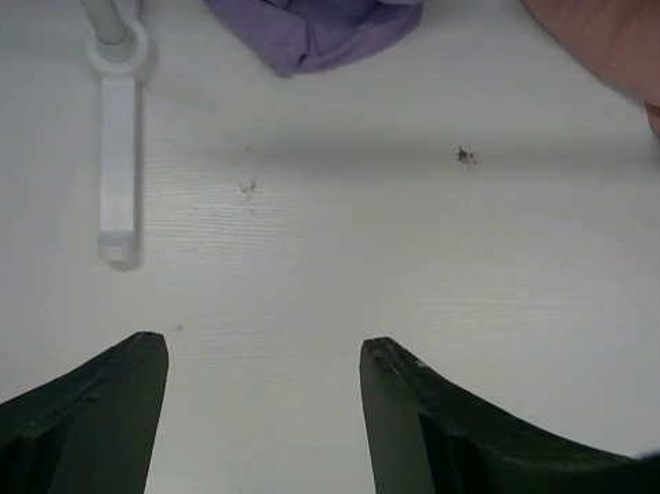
Q1. Does the hand's line of travel pass the lavender garment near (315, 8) at a distance of 0.04 m or less?
A1. No.

Q2. Given the gripper's current pointing direction, how far ahead of the fingertips is the lavender garment (m)? Tell me briefly.
A2. Approx. 0.416 m.

